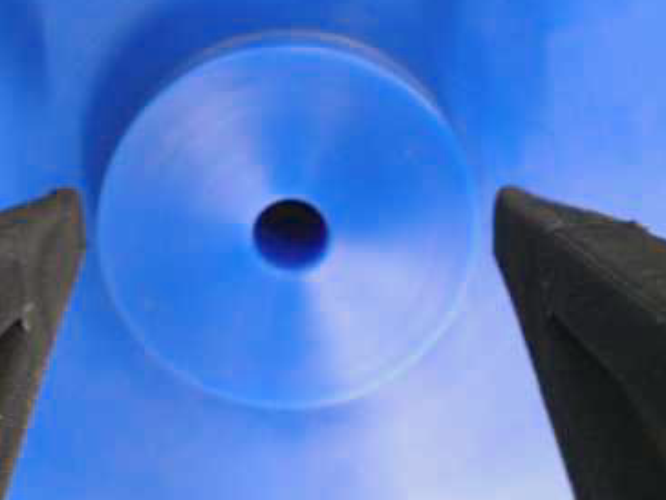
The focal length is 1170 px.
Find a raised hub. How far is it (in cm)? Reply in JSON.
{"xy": [284, 220], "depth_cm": 19.8}
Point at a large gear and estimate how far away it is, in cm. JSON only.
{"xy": [284, 94], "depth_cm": 18.4}
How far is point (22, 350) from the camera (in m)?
0.142
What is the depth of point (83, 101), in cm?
19.2
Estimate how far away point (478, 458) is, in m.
0.208
